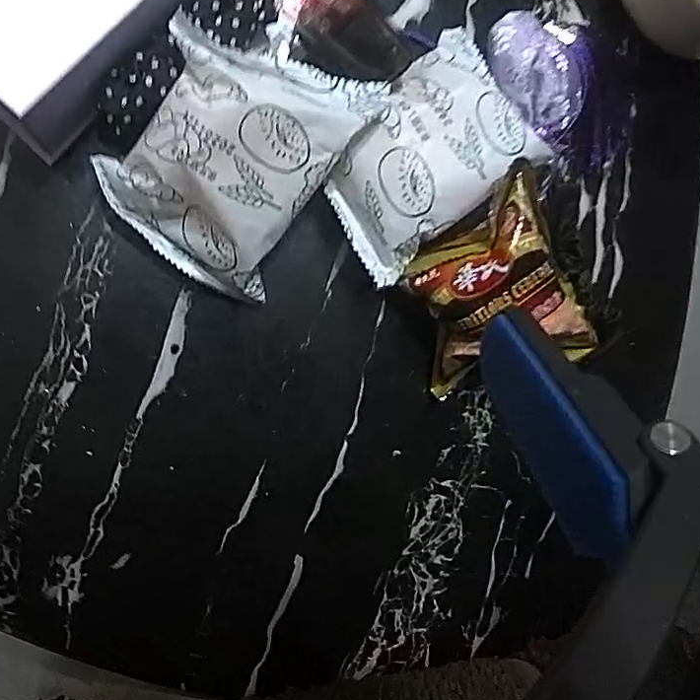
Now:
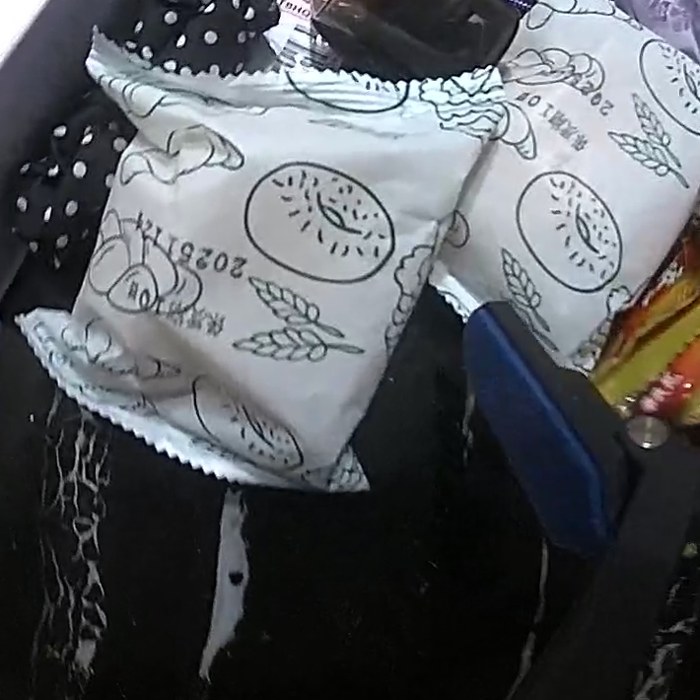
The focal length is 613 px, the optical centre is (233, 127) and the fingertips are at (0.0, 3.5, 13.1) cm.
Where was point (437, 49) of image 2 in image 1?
[362, 63]
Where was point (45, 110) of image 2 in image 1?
[136, 43]
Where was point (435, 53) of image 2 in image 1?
[359, 65]
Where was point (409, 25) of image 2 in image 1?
[351, 44]
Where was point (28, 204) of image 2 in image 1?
[112, 93]
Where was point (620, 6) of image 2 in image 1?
[487, 66]
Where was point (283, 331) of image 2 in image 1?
[244, 187]
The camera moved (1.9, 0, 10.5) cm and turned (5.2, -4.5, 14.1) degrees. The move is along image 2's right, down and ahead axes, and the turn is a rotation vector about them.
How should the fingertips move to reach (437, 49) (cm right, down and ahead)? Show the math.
Match in image 1: (362, 63)
Lens distortion: too large to triangulate
Estimated depth ≈ 14.8 cm
Right of the camera ≈ 5.2 cm
Down from the camera ≈ -2.0 cm
Offset = (right, down, depth) - fingertips = (5.2, -2.0, 14.8) - (0.0, 3.5, 13.1) = (5.2, -5.5, 1.7) cm
If I closed now, would that point be between the fingertips? no
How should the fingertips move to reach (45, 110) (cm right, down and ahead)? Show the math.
Match in image 1: (136, 43)
Lens distortion: small
Without the rotation = (136, 43) rotated by (-5.2, 4.5, -14.1) degrees = (174, 119)
Disparity in x = 174 - 45 = 129 px
Pixels from centre = 174 - 233 = -59 px
Depth = (focal length × move right - pixels from centre × move ahead) / disparity = (613 × 1.9 - (-59) × 10.5) / 129 = (1164.7 - (-619.5)) / 129 = 1784.2 / 129 = 13.8 cm
Right of the camera ≈ -4.4 cm
Down from the camera ≈ -0.4 cm
Offset = (right, down, depth) - fingertips = (-4.4, -0.4, 13.8) - (0.0, 3.5, 13.1) = (-4.4, -3.9, 0.7) cm
If I closed now, would that point be between the fingertips? no
